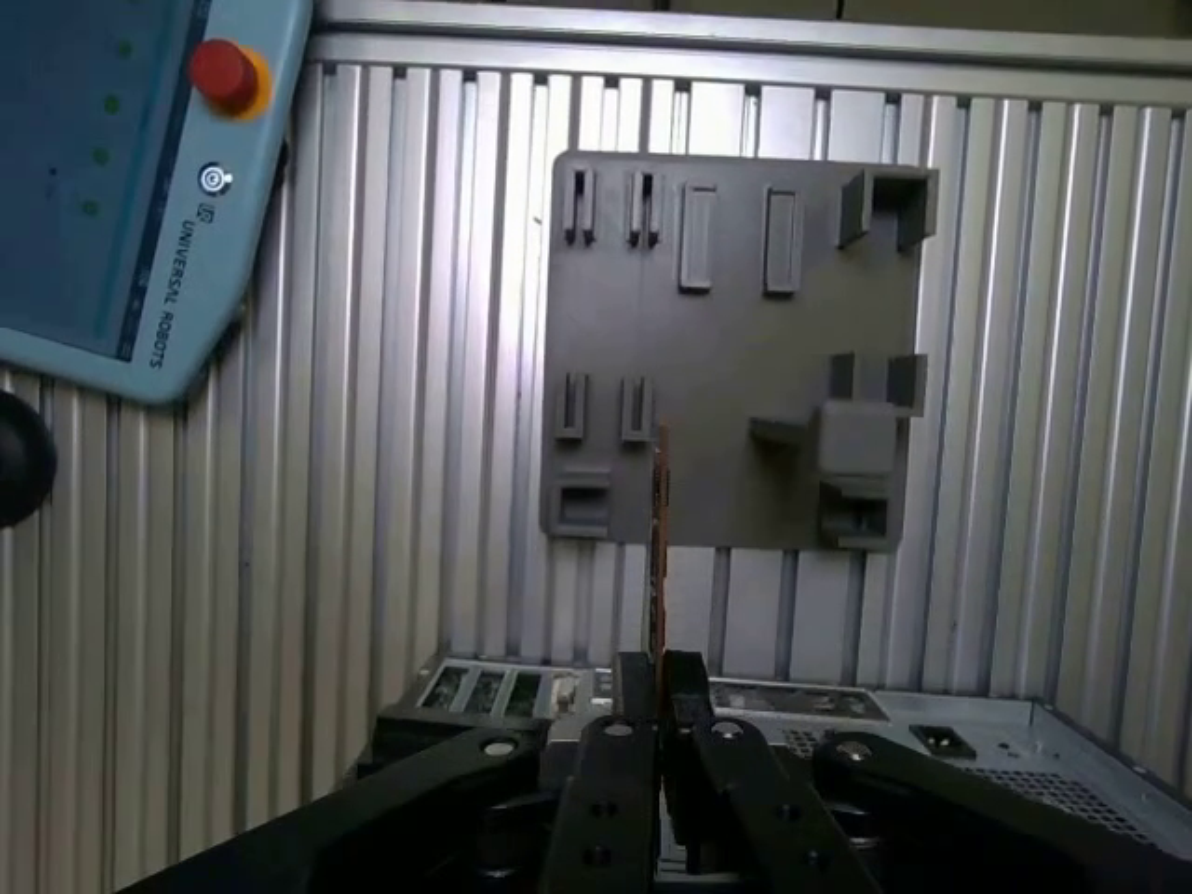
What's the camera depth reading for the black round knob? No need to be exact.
About 421mm
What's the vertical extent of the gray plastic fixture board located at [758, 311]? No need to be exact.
About 145mm
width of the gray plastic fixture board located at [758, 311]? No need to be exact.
About 201mm
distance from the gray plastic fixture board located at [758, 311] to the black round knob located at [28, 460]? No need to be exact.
About 428mm
